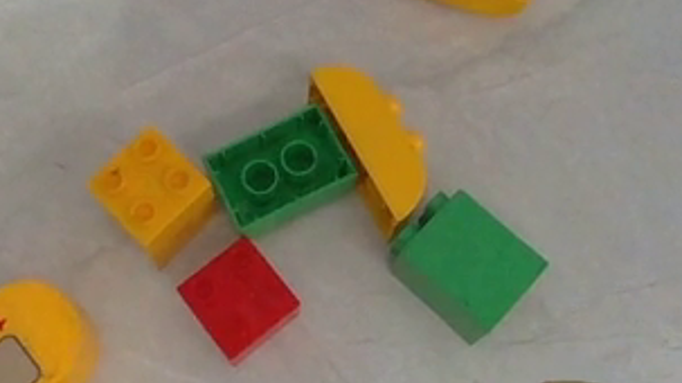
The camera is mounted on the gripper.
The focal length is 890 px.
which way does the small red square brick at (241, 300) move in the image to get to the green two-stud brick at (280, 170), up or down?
up
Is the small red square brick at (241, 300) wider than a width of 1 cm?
yep
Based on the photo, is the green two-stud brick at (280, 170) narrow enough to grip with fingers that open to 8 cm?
yep
